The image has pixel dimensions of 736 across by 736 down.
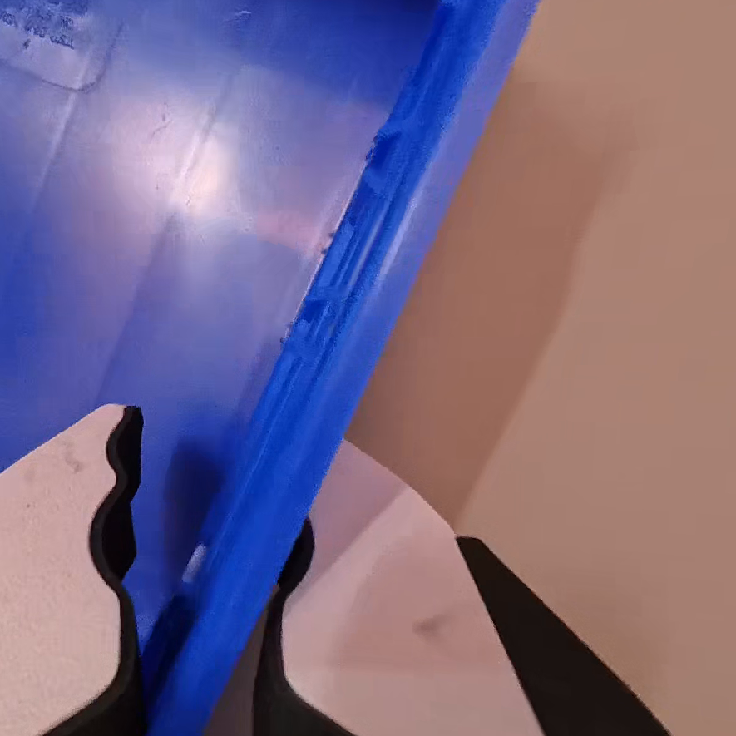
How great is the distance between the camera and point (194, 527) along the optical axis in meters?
0.165

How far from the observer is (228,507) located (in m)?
0.101

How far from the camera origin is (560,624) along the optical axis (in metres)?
0.085

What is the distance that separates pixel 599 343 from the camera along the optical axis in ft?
0.613

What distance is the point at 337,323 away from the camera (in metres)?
0.082

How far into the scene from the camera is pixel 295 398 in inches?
3.29

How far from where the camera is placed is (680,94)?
191mm

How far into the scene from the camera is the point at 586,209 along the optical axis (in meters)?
0.188
